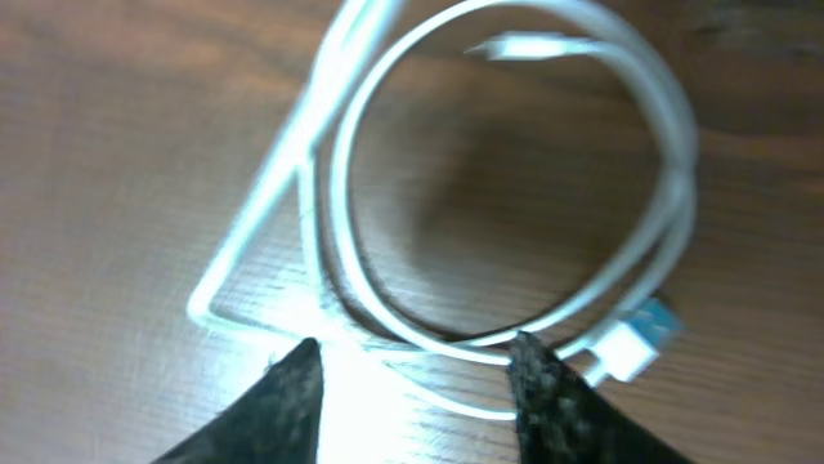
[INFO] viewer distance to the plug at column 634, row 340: 5 inches
